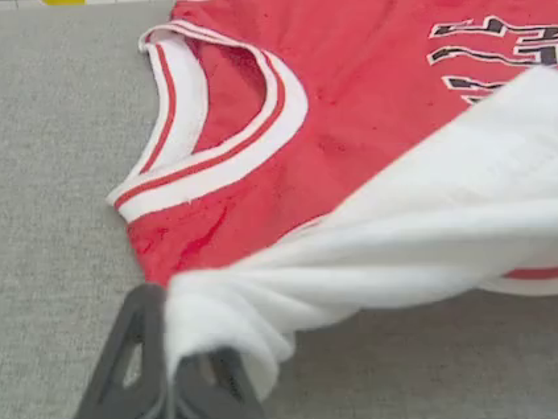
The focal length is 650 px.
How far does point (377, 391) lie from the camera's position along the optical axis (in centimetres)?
19.6

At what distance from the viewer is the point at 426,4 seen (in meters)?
0.379

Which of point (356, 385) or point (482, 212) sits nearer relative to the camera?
point (482, 212)

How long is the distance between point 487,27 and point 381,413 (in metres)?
0.236

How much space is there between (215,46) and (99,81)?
2.48 inches

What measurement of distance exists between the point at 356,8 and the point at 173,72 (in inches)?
4.24

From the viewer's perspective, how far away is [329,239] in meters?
0.136

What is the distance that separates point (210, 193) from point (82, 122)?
98mm

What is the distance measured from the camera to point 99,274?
0.738 ft

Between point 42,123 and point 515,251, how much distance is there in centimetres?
22.8

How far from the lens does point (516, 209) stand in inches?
5.93

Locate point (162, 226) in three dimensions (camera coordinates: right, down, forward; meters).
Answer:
(-0.042, 0.006, 0.233)

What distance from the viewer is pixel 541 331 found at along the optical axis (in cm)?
21.4

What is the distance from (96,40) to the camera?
0.379 metres

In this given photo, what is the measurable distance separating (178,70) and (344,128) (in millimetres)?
104

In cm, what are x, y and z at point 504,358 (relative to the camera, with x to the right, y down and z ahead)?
(6.5, 4.5, 20.6)

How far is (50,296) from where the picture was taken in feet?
0.710

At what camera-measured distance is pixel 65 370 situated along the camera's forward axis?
0.194m

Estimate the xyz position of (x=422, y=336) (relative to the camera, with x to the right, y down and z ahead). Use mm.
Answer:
(43, 40, 212)
